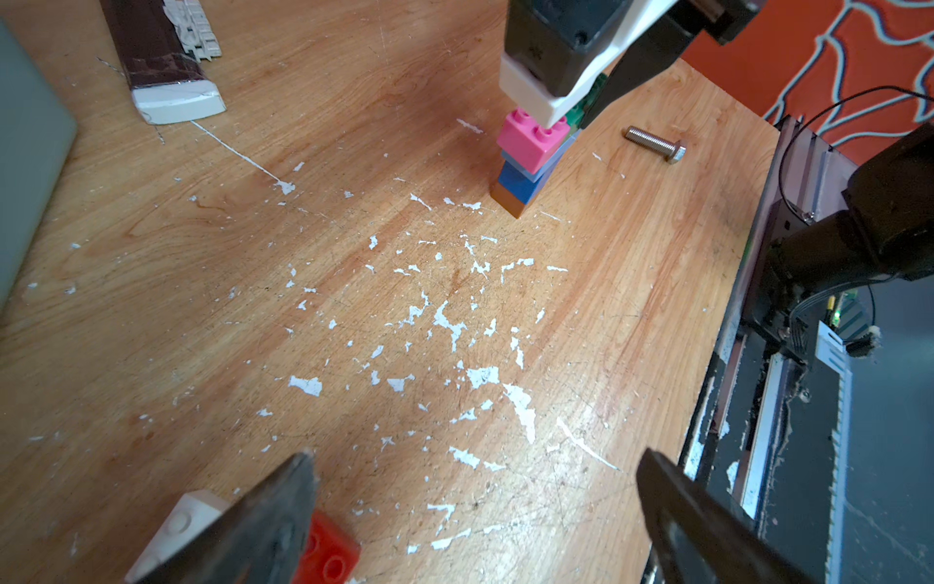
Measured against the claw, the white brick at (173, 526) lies left.
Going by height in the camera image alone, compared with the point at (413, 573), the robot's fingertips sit higher.
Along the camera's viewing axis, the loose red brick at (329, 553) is 6.1 in out.
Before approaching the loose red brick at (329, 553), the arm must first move 2.7 in to the left and 3.5 in down.
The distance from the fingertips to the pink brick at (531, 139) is 7.1 in.
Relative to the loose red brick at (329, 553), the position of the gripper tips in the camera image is higher.
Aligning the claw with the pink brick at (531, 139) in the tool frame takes 1.5 in to the right and 2.7 in up.
